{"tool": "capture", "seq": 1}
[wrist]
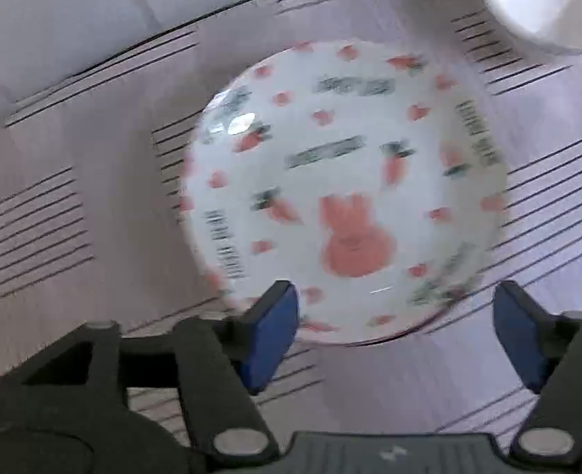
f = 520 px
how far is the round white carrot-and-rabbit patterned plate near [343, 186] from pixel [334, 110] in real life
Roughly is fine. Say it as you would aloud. Fifty-seven millimetres
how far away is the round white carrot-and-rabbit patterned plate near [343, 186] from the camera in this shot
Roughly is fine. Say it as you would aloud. Three hundred forty-three millimetres
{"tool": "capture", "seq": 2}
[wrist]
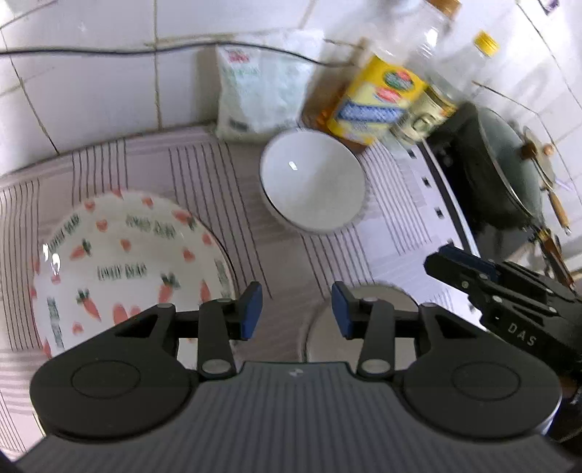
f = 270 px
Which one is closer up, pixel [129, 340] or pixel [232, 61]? Pixel [129, 340]
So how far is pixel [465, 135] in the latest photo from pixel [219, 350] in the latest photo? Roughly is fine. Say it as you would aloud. Five hundred sixty-six millimetres
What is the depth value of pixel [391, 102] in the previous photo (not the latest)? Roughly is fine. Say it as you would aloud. Three hundred forty-nine millimetres
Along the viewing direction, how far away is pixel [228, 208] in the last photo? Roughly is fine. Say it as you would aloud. Three hundred one millimetres
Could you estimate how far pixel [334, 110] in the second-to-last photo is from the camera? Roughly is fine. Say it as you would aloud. Three hundred fifty-seven millimetres
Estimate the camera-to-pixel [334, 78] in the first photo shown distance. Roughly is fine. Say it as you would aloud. Three hundred fifty-four millimetres
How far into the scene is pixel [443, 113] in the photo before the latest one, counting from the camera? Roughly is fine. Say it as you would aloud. Three hundred thirty-two millimetres
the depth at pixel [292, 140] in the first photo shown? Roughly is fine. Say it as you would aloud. Three hundred fifty-six millimetres
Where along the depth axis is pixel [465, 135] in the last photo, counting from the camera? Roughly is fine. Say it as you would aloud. Four hundred forty-four millimetres
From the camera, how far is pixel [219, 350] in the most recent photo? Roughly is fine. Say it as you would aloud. Sixty-eight millimetres
